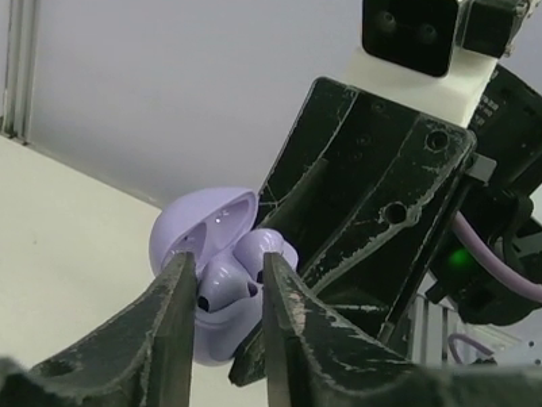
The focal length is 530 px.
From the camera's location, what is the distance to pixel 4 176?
2.448 feet

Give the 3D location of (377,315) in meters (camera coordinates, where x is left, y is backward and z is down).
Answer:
(-0.041, -0.209, 0.044)

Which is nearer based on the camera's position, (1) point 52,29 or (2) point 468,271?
(2) point 468,271

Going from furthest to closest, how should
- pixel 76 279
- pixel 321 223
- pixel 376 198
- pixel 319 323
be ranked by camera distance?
pixel 76 279, pixel 321 223, pixel 376 198, pixel 319 323

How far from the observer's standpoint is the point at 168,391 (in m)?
0.095

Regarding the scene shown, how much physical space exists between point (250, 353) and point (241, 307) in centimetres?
1.7

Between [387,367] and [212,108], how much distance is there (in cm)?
74.3

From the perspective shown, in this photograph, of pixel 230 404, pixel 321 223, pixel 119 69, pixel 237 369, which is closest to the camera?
pixel 237 369

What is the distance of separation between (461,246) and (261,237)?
7.47 inches

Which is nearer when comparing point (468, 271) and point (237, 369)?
point (237, 369)

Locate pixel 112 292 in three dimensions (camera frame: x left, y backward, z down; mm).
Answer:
(192, -629, 108)

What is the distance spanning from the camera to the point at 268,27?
2.347ft

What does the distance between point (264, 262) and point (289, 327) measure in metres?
0.055

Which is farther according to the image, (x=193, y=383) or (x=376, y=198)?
(x=193, y=383)

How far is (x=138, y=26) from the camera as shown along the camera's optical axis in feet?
2.511

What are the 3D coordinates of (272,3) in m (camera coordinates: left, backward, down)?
(-0.001, -0.700, -0.267)

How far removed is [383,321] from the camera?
21.1cm

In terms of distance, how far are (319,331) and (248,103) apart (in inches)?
27.62

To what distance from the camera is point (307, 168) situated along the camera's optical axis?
210 mm

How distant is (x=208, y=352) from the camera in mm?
150

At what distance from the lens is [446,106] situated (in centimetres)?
22.4

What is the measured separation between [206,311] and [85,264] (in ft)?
1.820

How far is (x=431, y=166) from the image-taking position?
19.7 centimetres
